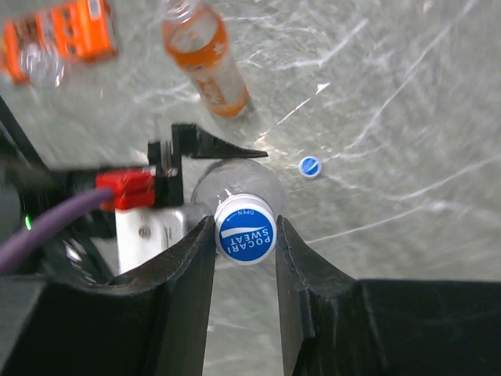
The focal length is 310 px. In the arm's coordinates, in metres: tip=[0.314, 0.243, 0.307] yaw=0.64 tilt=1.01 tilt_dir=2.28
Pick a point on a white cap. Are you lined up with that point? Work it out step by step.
White cap: at (251, 219)
Where the gripper would land if it went straight down: (278, 225)
Error right in the picture ≈ 0.005 m, ignoring height (the point only appears left of the landing spot because of the viewpoint)
Error up in the picture ≈ 0.002 m
Picture right, in the arm's axes = (cos(yaw), sin(yaw)) = (cos(0.64), sin(0.64)) = (0.802, 0.597)
Picture up, in the arm's axes = (-sin(yaw), cos(yaw)) = (-0.597, 0.802)
Move = error right · picture right + error up · picture up = 0.005 · (0.802, 0.597) + 0.002 · (-0.597, 0.802) = (0.003, 0.005) m
New position = tip + move = (0.314, 0.243) + (0.003, 0.005) = (0.317, 0.248) m
Distance to move = √(0.003² + 0.005²) = 0.006 m
Lined up (within 0.02 m)? 0.006 < 0.02, so yes
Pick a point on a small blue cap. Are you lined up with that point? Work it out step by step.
Small blue cap: at (310, 166)
Where the gripper would land if it went straight down: (278, 225)
Error right in the picture ≈ 0.047 m
Error up in the picture ≈ 0.083 m
Picture right, in the arm's axes = (cos(yaw), sin(yaw)) = (cos(0.64), sin(0.64)) = (0.802, 0.597)
Picture up, in the arm's axes = (-sin(yaw), cos(yaw)) = (-0.597, 0.802)
Move = error right · picture right + error up · picture up = 0.047 · (0.802, 0.597) + 0.083 · (-0.597, 0.802) = (-0.012, 0.095) m
New position = tip + move = (0.314, 0.243) + (-0.012, 0.095) = (0.302, 0.338) m
Distance to move = √((-0.012)² + 0.095²) = 0.096 m
Lined up (within 0.02 m)? 0.096 ≥ 0.02, so no
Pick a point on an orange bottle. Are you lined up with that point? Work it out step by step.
Orange bottle: at (193, 30)
Where the gripper would land if it went straight down: (278, 225)
Error right in the picture ≈ -0.065 m
Error up in the picture ≈ 0.174 m
Picture right, in the arm's axes = (cos(yaw), sin(yaw)) = (cos(0.64), sin(0.64)) = (0.802, 0.597)
Picture up, in the arm's axes = (-sin(yaw), cos(yaw)) = (-0.597, 0.802)
Move = error right · picture right + error up · picture up = -0.065 · (0.802, 0.597) + 0.174 · (-0.597, 0.802) = (-0.156, 0.101) m
New position = tip + move = (0.314, 0.243) + (-0.156, 0.101) = (0.158, 0.344) m
Distance to move = √((-0.156)² + 0.101²) = 0.186 m
Lined up (within 0.02 m)? 0.186 ≥ 0.02, so no
